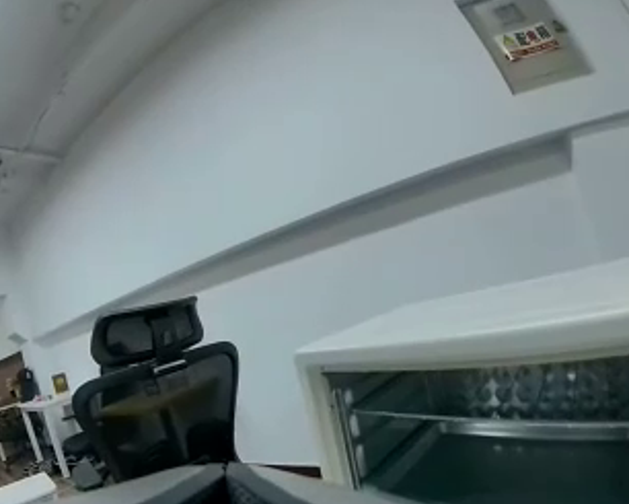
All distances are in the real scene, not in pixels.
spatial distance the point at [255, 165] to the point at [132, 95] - 4.2 ft
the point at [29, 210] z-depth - 8.2 ft
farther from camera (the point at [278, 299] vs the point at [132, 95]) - the point at [132, 95]
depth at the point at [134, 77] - 6.6 ft
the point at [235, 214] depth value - 5.7 ft
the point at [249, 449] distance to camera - 5.8 ft
